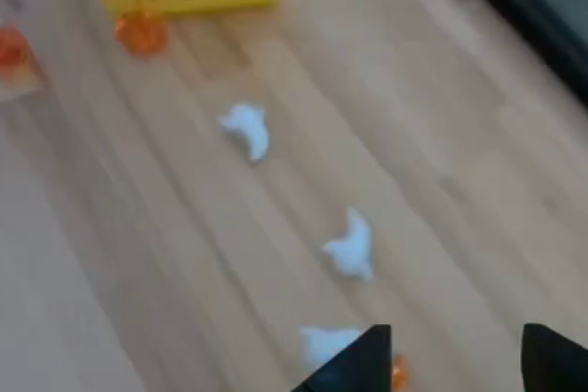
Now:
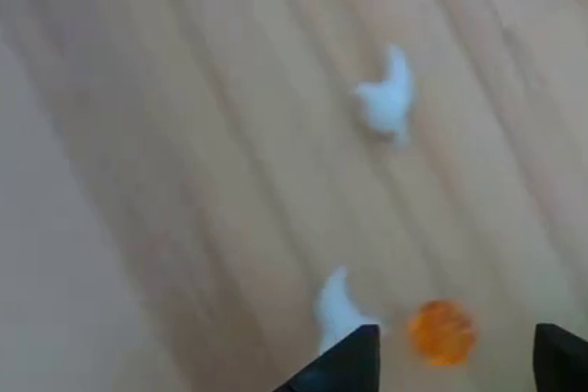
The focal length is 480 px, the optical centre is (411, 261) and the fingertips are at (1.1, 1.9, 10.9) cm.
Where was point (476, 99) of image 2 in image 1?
[425, 236]
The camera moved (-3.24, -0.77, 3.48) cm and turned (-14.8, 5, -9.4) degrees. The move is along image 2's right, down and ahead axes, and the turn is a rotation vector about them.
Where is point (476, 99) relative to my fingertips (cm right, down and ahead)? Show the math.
In image 1: (425, 236)
Lens distortion: small
With the camera's turn undone = (425, 236) rotated by (14.8, -5, 9.4) degrees = (397, 107)
Parallax in x = 397 − 476 = -79 px
Pixels from centre = 397 − 411 = -14 px
Depth = (focal length × move right − pixels from centre × move ahead) ÷ parallax = (480 × (-3.24) − (-14) × 3.48) ÷ (-79) = (-1555.2 − (-48.72)) ÷ (-79) = -1506.48 ÷ (-79) = 19.1 cm
Right of the camera = (x − centre x) × depth ÷ focal length = (476 − 411) × 19.1 ÷ 480 = 2.6 cm
Down from the camera = (y − centre y) × depth ÷ focal length = (99 − 261) × 19.1 ÷ 480 = -6.4 cm
Offset = (right, down, depth) − fingertips = (2.6, -6.4, 19.1) − (1.1, 1.9, 10.9) = (1.5, -8.3, 8.2) cm
Would the fingertips close on that exact spot? no
